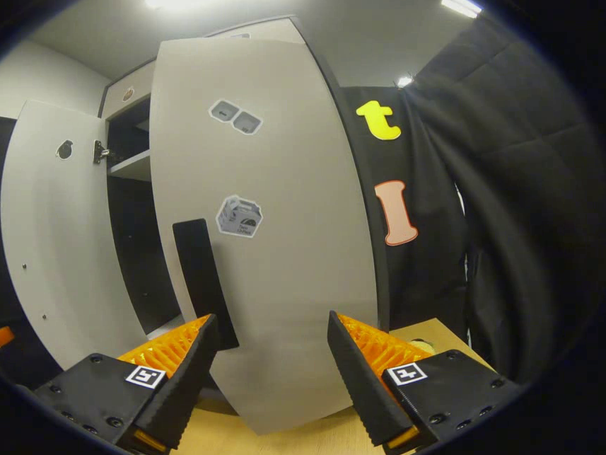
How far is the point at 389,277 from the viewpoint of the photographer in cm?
93.0

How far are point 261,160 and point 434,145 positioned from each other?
3.352 feet

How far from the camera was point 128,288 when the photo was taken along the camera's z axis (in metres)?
0.370

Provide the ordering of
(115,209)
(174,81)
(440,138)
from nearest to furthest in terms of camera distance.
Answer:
(174,81), (115,209), (440,138)

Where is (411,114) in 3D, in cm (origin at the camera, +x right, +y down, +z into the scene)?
(60.6, -67.0, 96.1)

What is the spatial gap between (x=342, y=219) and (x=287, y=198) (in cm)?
7.6

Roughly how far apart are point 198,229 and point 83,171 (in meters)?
0.347

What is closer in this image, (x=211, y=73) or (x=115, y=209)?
(x=211, y=73)

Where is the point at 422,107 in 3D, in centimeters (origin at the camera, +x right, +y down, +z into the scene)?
(64.6, -68.3, 88.2)

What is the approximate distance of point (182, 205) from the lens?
0.268 meters

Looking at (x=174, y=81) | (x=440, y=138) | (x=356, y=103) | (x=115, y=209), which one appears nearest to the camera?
(x=174, y=81)

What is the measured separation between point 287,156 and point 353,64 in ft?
4.485

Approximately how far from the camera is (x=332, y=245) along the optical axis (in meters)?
0.284

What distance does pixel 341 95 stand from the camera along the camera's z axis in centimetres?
27.6

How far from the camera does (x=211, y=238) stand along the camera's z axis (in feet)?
0.887

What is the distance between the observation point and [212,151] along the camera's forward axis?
0.877 ft

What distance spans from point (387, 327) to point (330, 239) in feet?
0.610

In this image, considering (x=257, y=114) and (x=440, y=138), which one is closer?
(x=257, y=114)

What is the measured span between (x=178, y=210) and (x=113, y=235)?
259 mm

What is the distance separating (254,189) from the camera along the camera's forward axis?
0.272 meters

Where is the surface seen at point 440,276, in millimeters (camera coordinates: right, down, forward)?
(652, 254, 885)

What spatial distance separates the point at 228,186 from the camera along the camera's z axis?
0.886ft

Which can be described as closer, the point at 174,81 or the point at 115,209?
the point at 174,81
